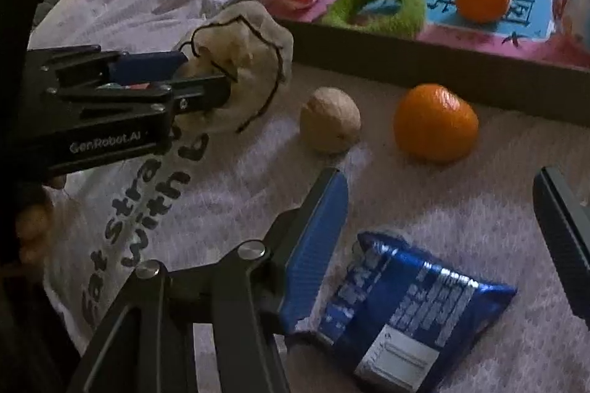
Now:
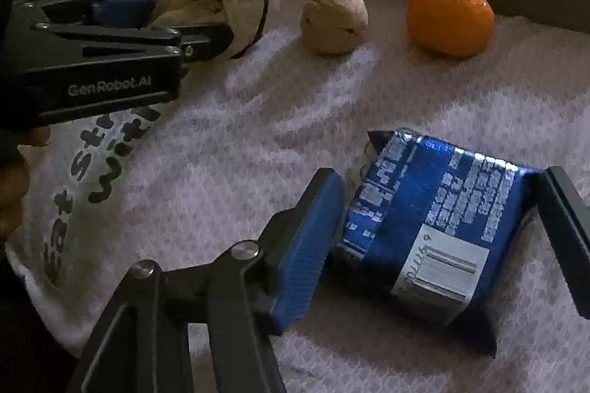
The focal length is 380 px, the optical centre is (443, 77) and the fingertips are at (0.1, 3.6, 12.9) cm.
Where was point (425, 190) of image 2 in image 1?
[392, 297]
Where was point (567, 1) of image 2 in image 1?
[560, 98]
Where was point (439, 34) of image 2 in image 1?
[421, 145]
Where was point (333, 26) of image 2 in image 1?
[326, 132]
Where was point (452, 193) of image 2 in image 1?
[415, 302]
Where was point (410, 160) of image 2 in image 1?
[384, 269]
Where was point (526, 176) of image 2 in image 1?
[485, 292]
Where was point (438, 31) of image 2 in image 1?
[420, 142]
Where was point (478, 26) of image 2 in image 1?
[459, 136]
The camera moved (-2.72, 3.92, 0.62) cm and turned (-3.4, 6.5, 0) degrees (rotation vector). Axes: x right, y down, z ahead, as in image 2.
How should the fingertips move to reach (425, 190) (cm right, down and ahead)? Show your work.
Match in image 1: (392, 297)
Lens distortion: too large to triangulate
Depth ≈ 11.3 cm
Right of the camera ≈ -0.6 cm
Down from the camera ≈ 3.5 cm
Offset = (right, down, depth) - fingertips = (-0.6, 3.5, 11.3) - (0.1, 3.6, 12.9) = (-0.7, -0.1, -1.6) cm
Between the fingers? yes
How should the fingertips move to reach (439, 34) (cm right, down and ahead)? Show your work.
Match in image 1: (421, 145)
Lens distortion: small
Without the rotation = (421, 145) rotated by (3.4, -6.5, 0) degrees = (378, 123)
Shift in y = 123 - 34 = 89 px
Pixels from centre = 123 - 77 = 46 px
Depth = (focal length · move down - pixels from centre · move ahead) / shift = (380 · 3.92 - 46 · 0.62) / 89 = (1489.6 - 28.52) / 89 = 1461.08 / 89 = 16.4 cm
Right of the camera = (x - centre x) · depth / focal length = (439 - 443) · 16.4 / 380 = -0.2 cm
Down from the camera = (y - centre y) · depth / focal length = (34 - 77) · 16.4 / 380 = -1.9 cm
Offset = (right, down, depth) - fingertips = (-0.2, -1.9, 16.4) - (0.1, 3.6, 12.9) = (-0.3, -5.5, 3.5) cm
Between the fingers? no
